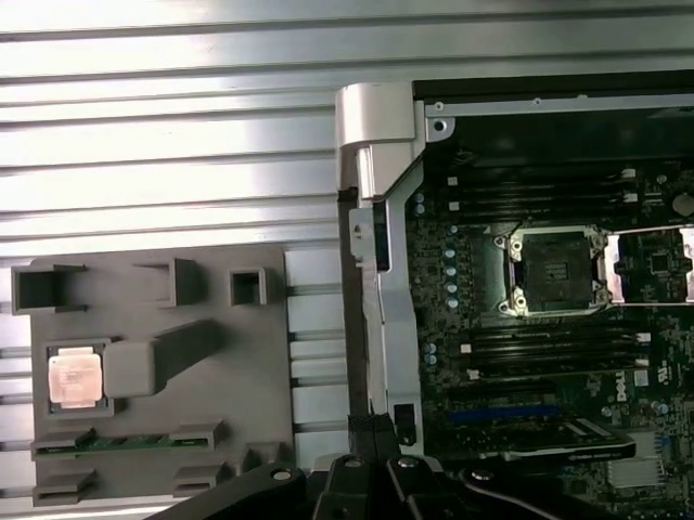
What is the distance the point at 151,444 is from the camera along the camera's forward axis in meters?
0.344

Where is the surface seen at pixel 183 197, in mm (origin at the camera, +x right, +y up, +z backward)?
(-141, 59, -377)

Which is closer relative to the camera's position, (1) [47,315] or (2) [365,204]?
(2) [365,204]

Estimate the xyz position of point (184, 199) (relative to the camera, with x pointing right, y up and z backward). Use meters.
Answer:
(-0.140, 0.057, -0.377)

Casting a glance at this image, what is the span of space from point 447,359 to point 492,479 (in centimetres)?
25.8

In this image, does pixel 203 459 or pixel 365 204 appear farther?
pixel 203 459

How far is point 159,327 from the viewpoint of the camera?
0.368 metres

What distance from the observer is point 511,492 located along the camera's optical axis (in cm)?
9.9

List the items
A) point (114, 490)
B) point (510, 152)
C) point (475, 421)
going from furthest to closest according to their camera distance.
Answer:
point (114, 490) > point (475, 421) > point (510, 152)

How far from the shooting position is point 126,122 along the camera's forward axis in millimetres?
378

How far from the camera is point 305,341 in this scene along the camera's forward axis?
0.375m

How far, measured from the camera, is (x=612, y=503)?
0.361 meters

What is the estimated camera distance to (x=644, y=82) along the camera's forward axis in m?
0.214

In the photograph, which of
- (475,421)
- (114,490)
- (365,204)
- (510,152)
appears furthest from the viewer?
(114,490)

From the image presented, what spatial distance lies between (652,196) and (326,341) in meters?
0.308

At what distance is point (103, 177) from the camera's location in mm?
376

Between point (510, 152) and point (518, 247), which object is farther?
point (518, 247)

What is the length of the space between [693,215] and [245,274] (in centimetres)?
38.2

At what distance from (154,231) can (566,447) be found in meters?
0.363

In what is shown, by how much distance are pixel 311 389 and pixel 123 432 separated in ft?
0.539

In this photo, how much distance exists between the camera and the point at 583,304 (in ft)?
1.180

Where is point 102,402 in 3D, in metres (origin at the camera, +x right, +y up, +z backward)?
(-0.201, -0.114, -0.353)
